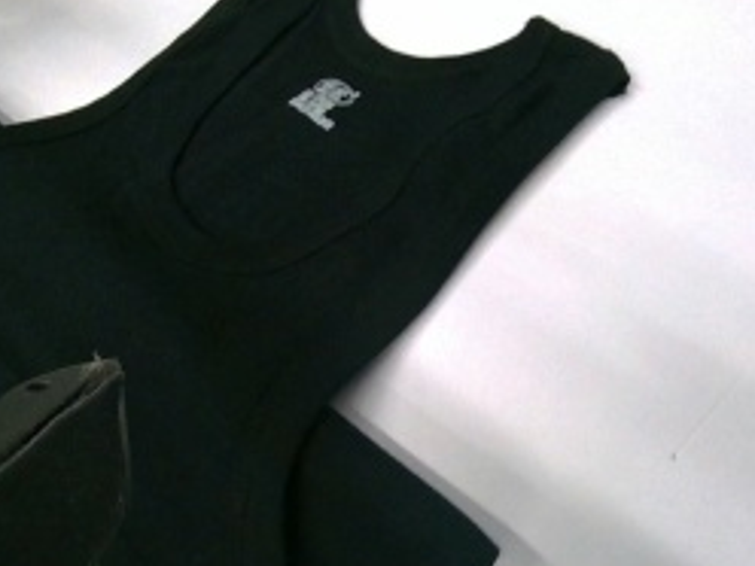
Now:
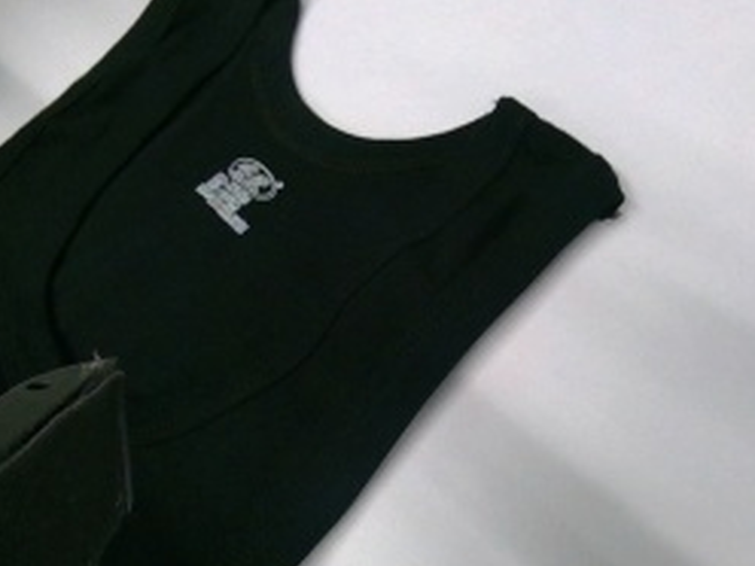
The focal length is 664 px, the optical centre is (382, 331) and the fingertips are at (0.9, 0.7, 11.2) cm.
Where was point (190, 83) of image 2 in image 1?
[278, 29]
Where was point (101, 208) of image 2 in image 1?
[212, 120]
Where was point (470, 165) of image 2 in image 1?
[508, 67]
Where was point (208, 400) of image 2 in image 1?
[312, 239]
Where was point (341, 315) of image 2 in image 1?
[413, 175]
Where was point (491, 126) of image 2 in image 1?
[523, 40]
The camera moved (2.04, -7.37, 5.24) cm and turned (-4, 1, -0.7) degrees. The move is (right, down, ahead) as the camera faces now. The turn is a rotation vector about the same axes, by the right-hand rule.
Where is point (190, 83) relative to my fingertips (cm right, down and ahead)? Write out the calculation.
Same point in image 1: (278, 29)
Lens distortion: small
With the camera's turn undone = (278, 29) rotated by (4, -1, 0.7) degrees = (266, -31)
Disparity in y = -31 - 83 = -114 px
Pixels from centre = -31 - 331 = -362 px
Depth = (focal length × move down - pixels from centre × move ahead) / disparity = (664 × (-7.37) - (-362) × 5.24) / (-114) = (-4893.68 - (-1896.88)) / (-114) = -2996.8 / (-114) = 26.3 cm
Right of the camera = (x - centre x) × depth / focal length = (190 - 382) × 26.3 / 664 = -7.6 cm
Down from the camera = (y - centre y) × depth / focal length = (83 - 331) × 26.3 / 664 = -9.8 cm
From the fingertips = (right, down, depth) - fingertips = (-7.6, -9.8, 26.3) - (0.9, 0.7, 11.2) = (-8.5, -10.5, 15.1) cm
Between the fingers? no
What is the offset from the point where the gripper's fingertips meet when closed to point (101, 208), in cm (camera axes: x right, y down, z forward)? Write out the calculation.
Same point in image 1: (212, 120)
Lens distortion: small
With the camera's turn undone = (212, 120) rotated by (4, -1, 0.7) degrees = (198, 64)
Disparity in y = 64 - 208 = -144 px
Pixels from centre = 64 - 331 = -267 px
Depth = (focal length × move down - pixels from centre × move ahead) / disparity = (664 × (-7.37) - (-267) × 5.24) / (-144) = (-4893.68 - (-1399.08)) / (-144) = -3494.6 / (-144) = 24.3 cm
Right of the camera = (x - centre x) × depth / focal length = (101 - 382) × 24.3 / 664 = -10.3 cm
Down from the camera = (y - centre y) × depth / focal length = (208 - 331) × 24.3 / 664 = -4.5 cm
From the fingertips = (right, down, depth) - fingertips = (-10.3, -4.5, 24.3) - (0.9, 0.7, 11.2) = (-11.2, -5.2, 13.1) cm
Between the fingers? no
